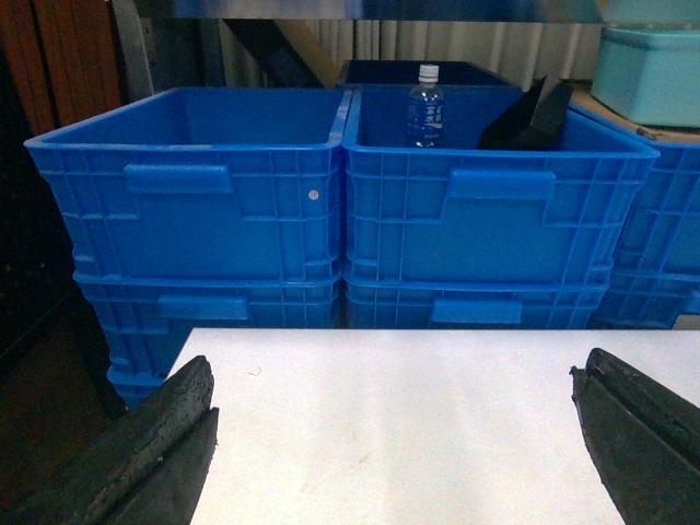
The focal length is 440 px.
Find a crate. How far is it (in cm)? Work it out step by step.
Location: (195, 183)
Edges: (50, 184), (338, 184)
Size in pixels = 338 − 50 = 288 px
Actual size ≈ 29.5 cm
Depth = focal length × actual size / size in pixels = 440 × 29.5 / 288 = 45.1 cm
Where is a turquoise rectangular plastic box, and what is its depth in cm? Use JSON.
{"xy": [648, 73], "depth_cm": 51.8}
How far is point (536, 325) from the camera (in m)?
0.537
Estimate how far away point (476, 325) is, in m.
0.535
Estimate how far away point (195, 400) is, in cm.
9.2
